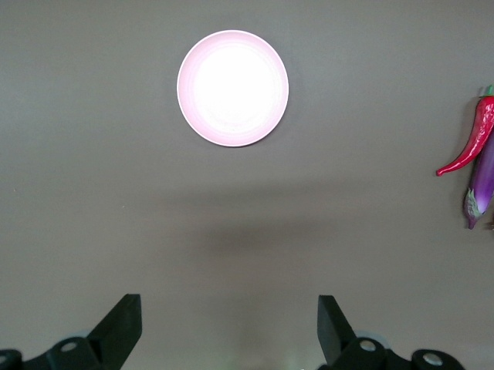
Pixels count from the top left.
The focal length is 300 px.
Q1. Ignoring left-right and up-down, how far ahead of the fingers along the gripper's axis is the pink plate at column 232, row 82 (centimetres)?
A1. 39.2

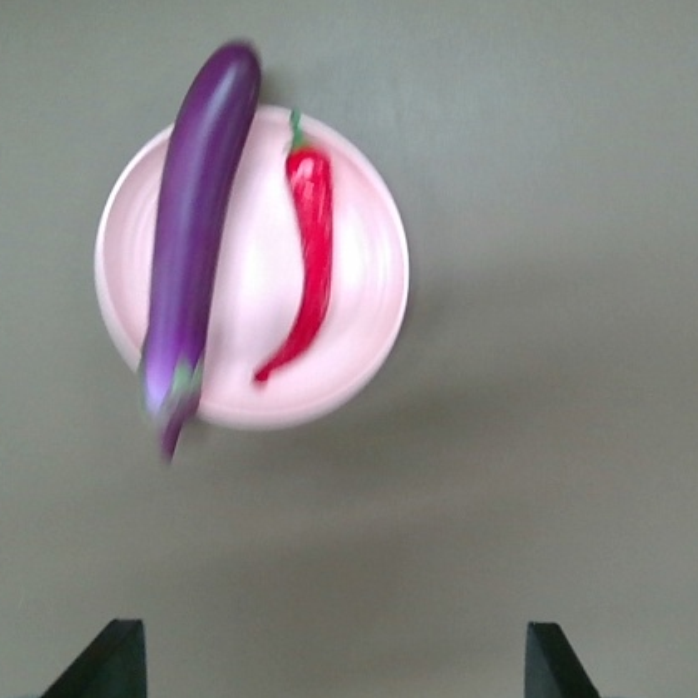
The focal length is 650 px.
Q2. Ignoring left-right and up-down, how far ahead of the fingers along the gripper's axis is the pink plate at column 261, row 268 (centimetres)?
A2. 27.0

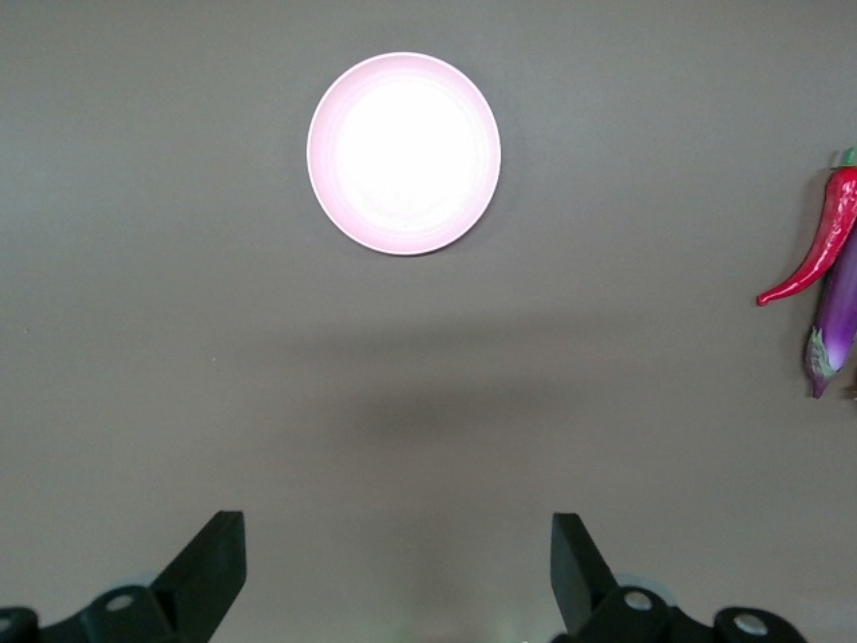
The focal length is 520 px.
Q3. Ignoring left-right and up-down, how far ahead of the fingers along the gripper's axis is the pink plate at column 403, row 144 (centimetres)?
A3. 39.1

